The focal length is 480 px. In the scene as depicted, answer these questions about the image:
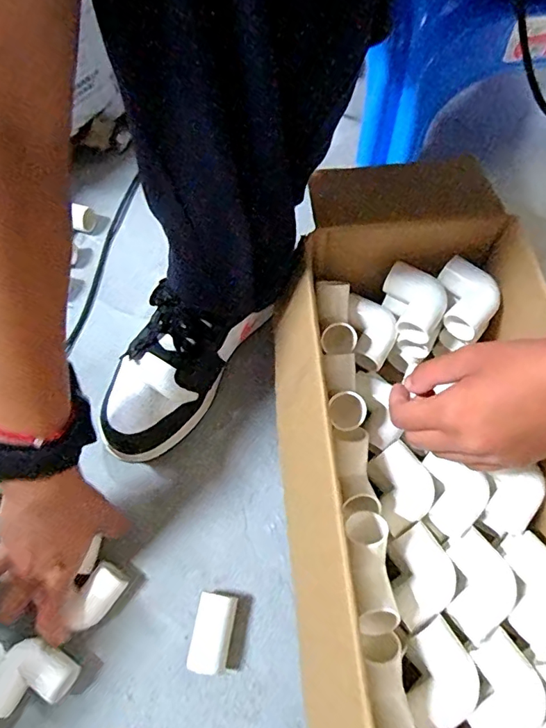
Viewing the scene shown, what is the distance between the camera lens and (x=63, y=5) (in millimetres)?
202

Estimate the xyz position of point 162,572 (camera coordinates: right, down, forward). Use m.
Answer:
(-0.095, 0.179, 0.408)

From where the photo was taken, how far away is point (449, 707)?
30.9 cm

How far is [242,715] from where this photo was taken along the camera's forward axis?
0.36 meters

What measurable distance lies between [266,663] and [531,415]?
0.909ft

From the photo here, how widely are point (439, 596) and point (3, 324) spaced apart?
333 mm

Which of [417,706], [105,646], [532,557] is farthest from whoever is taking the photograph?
[105,646]

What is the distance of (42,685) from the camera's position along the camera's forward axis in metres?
0.35

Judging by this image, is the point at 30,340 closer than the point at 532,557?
Yes

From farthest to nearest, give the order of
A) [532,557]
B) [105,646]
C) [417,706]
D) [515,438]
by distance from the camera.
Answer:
[105,646], [532,557], [417,706], [515,438]

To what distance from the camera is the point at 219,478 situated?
1.440ft

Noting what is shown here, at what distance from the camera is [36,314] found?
27.8 cm

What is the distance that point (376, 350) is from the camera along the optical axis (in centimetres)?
40.9

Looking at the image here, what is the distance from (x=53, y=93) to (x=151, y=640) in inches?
15.35

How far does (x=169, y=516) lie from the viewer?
1.395 feet

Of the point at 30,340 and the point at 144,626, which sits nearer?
the point at 30,340

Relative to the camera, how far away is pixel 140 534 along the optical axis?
41.5 centimetres

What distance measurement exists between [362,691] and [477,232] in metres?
0.33

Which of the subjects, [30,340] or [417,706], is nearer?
[30,340]

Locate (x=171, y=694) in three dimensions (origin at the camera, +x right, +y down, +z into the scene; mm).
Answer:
(-80, 258, 372)

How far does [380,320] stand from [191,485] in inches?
8.89

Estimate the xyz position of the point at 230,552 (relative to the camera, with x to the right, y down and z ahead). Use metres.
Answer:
(-0.037, 0.164, 0.413)

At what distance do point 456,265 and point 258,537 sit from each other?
288mm
